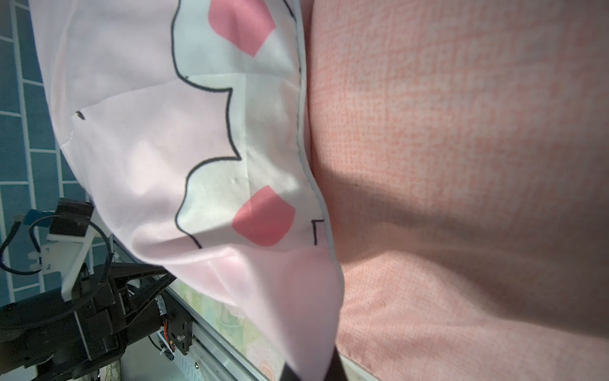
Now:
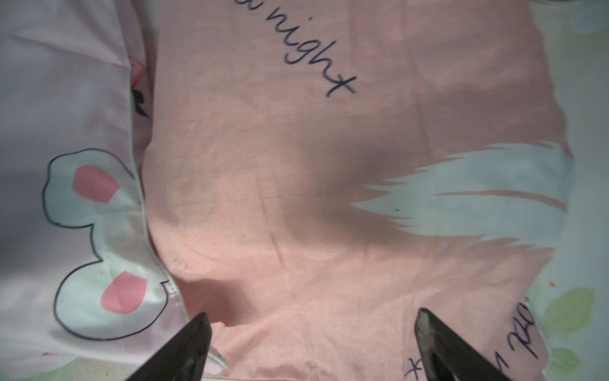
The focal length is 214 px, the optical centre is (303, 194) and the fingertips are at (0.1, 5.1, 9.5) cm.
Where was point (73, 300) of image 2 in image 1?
[198, 211]
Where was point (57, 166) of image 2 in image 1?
out of view
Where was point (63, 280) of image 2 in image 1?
[188, 175]
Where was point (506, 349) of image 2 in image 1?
out of view
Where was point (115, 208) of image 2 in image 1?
[265, 67]
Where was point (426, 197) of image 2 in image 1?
out of view
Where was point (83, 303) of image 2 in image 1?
[210, 219]
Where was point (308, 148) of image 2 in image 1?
out of view
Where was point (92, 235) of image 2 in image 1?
[229, 109]
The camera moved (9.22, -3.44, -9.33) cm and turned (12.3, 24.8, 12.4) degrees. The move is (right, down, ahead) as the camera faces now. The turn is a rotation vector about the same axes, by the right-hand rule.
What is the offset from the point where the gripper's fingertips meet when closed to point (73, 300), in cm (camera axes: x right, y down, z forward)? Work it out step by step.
Match in image 1: (198, 211)
Lens distortion: small
Corrected for the turn = (198, 211) rotated by (-12.3, -24.8, -12.4) degrees = (42, 326)
Shift in x = 42 − 73 = -31 px
Pixels from centre = 42 − 303 = -261 px
Depth = (focal length × move right − pixels from centre × move ahead) / shift = (214 × 9.22 − (-261) × (-9.33)) / (-31) = (1973.08 − 2435.13) / (-31) = -462.05 / (-31) = 14.9 cm
Right of the camera ≈ -16.2 cm
Down from the camera ≈ 6.9 cm
From the fingertips = (right, down, depth) − fingertips = (-16.2, 6.9, 14.9) − (0.1, 5.1, 9.5) = (-16.3, 1.8, 5.4) cm
Between the fingers? no
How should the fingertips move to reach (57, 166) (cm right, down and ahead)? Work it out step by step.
Match in image 1: out of view, so can't triangulate
Depth ≈ 17.0 cm
Right of the camera ≈ -19.7 cm
Down from the camera ≈ -2.1 cm
From the fingertips = (right, down, depth) − fingertips = (-19.7, -2.1, 17.0) − (0.1, 5.1, 9.5) = (-19.8, -7.2, 7.5) cm
Between the fingers? no
